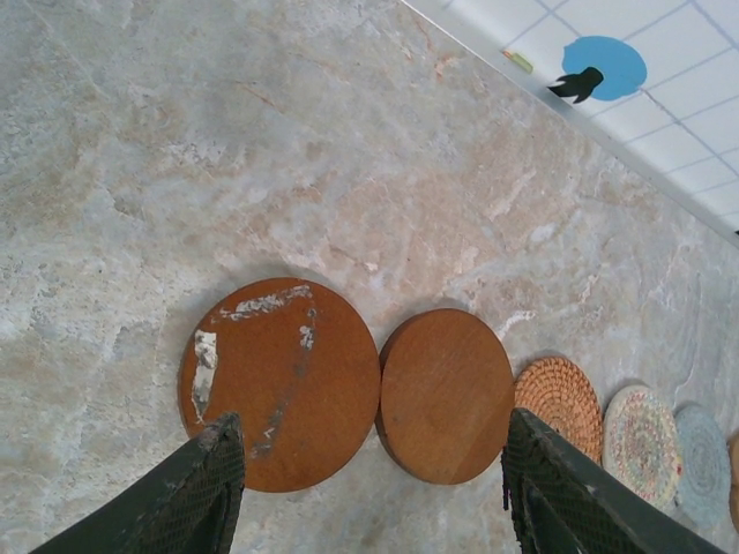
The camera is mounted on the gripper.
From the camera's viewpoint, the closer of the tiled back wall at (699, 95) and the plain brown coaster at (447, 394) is the plain brown coaster.
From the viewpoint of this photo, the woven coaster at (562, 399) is 34.7 cm away.
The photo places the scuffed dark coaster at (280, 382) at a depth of 23.2 cm.
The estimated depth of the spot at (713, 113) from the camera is 44.0 cm.
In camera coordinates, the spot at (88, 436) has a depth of 19.7 cm.
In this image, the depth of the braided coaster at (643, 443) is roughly 38.5 cm.
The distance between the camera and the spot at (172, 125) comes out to 23.8 cm.
